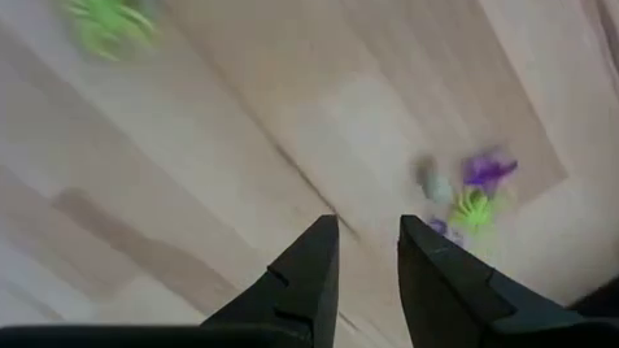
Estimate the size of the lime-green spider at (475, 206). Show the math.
Real size ≈ 1.9 cm
Edges: (466, 228), (482, 191)
Size in pixels = √((482 - 466)² + (228 - 191)²) = 40 px
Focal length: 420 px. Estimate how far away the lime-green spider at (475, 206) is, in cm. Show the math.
Depth = focal length × real size / size in pixels = 420 × 1.9 / 40 = 19.9 cm
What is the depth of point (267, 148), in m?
0.170
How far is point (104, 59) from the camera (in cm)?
14.7
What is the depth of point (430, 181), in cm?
18.7
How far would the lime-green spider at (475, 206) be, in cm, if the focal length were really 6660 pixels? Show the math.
Depth = focal length × real size / size in pixels = 6660 × 1.9 / 40 = 316.4 cm
